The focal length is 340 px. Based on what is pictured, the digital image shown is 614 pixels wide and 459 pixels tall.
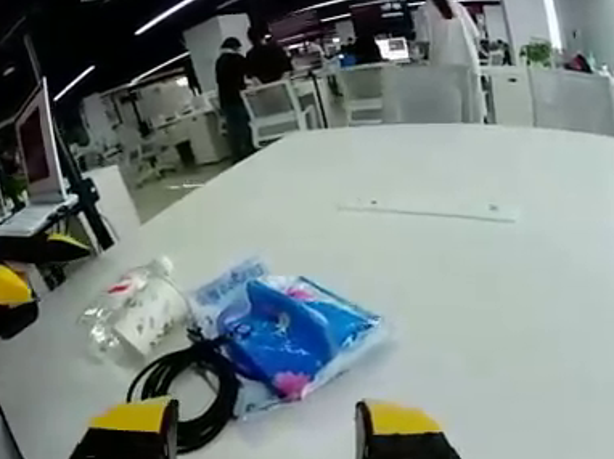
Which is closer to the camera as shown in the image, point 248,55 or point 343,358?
point 343,358

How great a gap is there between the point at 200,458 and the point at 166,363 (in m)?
0.112

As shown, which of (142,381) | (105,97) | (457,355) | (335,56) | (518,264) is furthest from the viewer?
(105,97)

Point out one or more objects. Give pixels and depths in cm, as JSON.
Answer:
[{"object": "thin flat strip", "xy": [428, 209], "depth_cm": 50.6}, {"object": "table", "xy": [536, 313], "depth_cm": 27.8}]

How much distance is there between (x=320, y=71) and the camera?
11.419 feet

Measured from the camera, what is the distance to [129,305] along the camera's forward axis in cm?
32.8

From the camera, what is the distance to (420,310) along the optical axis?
32.5 centimetres

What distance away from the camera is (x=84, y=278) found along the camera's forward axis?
55.3cm

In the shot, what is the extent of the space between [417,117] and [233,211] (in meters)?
1.094

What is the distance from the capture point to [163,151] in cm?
463.5

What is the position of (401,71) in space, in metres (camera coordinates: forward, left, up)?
(1.408, -0.450, 0.729)

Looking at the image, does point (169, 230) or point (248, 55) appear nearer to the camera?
point (169, 230)

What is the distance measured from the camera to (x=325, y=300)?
1.085ft

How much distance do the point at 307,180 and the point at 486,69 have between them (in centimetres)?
260.1

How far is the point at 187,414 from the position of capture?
0.257 meters

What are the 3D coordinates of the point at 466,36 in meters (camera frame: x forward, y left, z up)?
(2.017, -1.226, 1.435)

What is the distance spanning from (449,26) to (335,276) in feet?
8.078

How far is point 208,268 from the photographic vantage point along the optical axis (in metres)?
0.485
